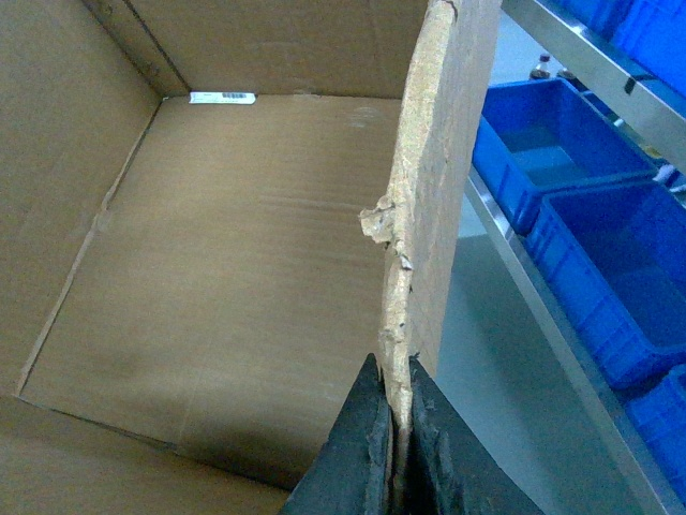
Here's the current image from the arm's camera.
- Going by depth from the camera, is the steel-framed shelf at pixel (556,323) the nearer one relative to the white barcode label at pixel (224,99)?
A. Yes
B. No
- B.
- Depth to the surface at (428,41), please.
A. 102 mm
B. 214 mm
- A.
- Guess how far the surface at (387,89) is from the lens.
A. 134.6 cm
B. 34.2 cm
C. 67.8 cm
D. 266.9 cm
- B.
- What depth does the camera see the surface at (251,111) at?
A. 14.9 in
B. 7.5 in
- A.
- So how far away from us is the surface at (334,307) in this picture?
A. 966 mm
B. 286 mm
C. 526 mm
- B.
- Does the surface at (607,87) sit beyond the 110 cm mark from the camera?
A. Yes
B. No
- B.
